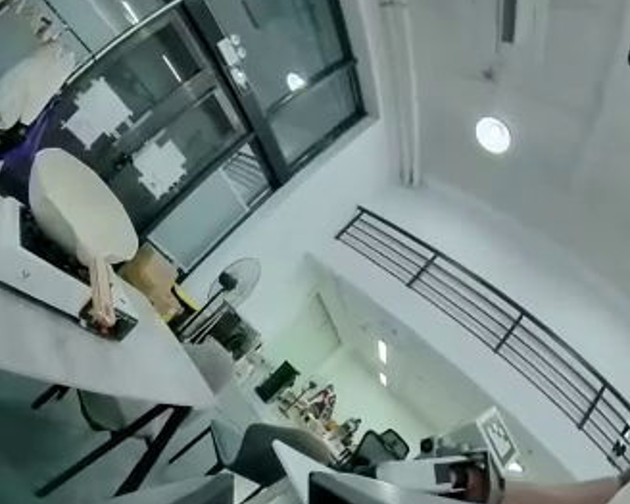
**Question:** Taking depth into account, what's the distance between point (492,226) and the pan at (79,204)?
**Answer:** 4.96 m

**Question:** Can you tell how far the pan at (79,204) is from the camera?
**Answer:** 0.52 m

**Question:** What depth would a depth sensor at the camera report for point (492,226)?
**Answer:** 4.30 m

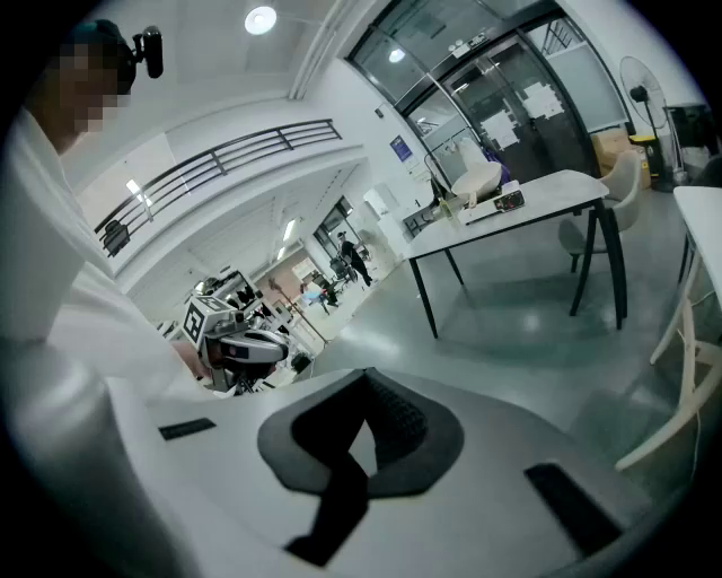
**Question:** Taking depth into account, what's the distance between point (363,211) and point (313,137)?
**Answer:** 1.97 m

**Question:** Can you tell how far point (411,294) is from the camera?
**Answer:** 2.32 m

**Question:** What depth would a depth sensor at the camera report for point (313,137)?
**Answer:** 2.71 m

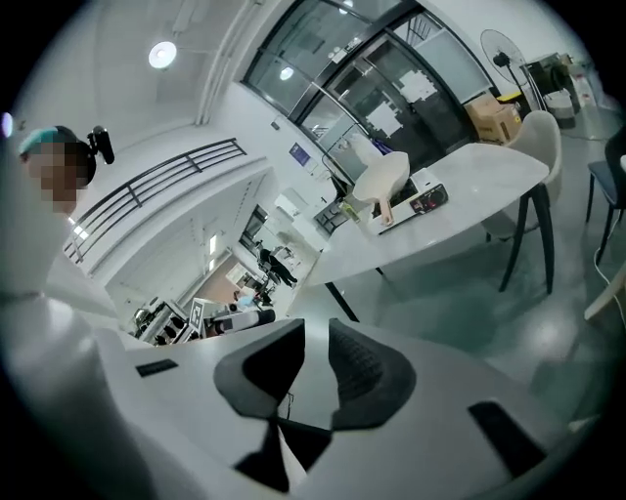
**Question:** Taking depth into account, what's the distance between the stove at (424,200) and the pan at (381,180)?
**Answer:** 0.22 m

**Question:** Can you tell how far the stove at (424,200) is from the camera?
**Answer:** 0.45 m

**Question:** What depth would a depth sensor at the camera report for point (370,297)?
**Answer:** 1.42 m

